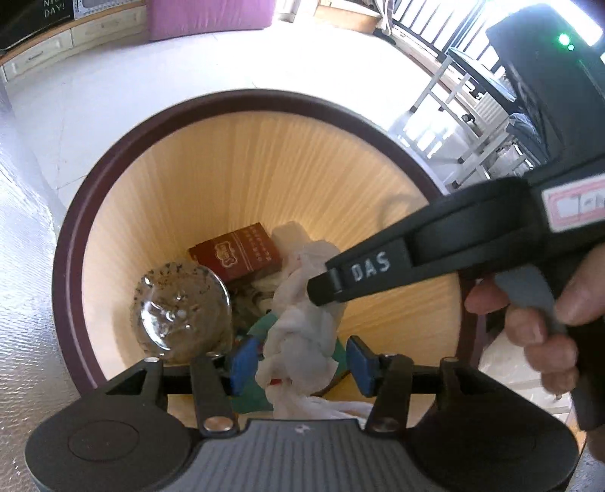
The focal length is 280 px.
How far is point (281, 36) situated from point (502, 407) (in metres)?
1.848

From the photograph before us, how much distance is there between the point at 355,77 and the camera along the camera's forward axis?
1.171 metres

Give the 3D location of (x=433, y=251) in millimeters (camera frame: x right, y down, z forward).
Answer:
(38, -8, 75)

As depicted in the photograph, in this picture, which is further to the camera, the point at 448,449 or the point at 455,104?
the point at 455,104

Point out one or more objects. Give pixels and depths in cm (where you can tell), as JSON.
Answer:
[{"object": "purple cushion", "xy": [210, 17]}, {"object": "pale tiled floor", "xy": [93, 101], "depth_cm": 68.7}, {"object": "crumpled white plastic bag", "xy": [303, 333]}, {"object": "clear plastic bottle", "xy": [184, 311]}, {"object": "round trash bin", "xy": [65, 243]}, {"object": "red cigarette pack", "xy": [236, 251]}]

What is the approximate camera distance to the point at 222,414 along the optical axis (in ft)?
0.215

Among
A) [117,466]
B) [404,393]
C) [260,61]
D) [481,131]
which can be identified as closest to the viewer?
[117,466]

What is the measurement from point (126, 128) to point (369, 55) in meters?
1.585

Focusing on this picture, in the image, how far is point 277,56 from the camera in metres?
1.065

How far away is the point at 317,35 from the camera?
4.404 ft

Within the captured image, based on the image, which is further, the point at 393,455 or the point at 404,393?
the point at 404,393

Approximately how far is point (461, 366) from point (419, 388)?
0.018 m

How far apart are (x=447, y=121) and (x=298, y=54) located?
90.8cm

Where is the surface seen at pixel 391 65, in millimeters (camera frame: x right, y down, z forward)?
(605, -1420, 1428)

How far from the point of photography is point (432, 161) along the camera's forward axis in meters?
1.035

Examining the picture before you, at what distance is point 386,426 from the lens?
0.198 ft

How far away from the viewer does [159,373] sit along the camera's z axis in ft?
0.277

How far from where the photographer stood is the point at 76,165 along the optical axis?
586 millimetres
